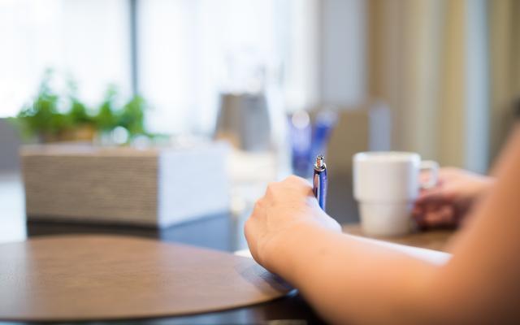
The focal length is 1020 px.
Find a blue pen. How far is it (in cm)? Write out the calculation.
Location: (320, 181)
Opposite edges: (319, 154), (323, 210)
Size in the image = sqrt((323 - 319)**2 + (210 - 154)**2) = 56 px
Physical size ~ 4.8 cm
Depth = focal length * physical size / size in the image = 1020 * 4.8 / 56 = 87.4 cm
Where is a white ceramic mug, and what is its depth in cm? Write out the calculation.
Location: (389, 189)
Opposite edges: (372, 234), (403, 152)
Size in the image = sqrt((403 - 372)**2 + (234 - 152)**2) = 88 px
Physical size ~ 9.9 cm
Depth = focal length * physical size / size in the image = 1020 * 9.9 / 88 = 114.8 cm
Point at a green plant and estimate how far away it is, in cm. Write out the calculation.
Location: (78, 114)
Opposite edges: (19, 112), (143, 114)
Size in the image = sqrt((143 - 19)**2 + (114 - 112)**2) = 124 px
Physical size ~ 20.0 cm
Depth = focal length * physical size / size in the image = 1020 * 20.0 / 124 = 164.5 cm
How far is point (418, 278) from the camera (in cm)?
72.1
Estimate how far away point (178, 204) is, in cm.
128.0
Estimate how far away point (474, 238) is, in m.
0.693
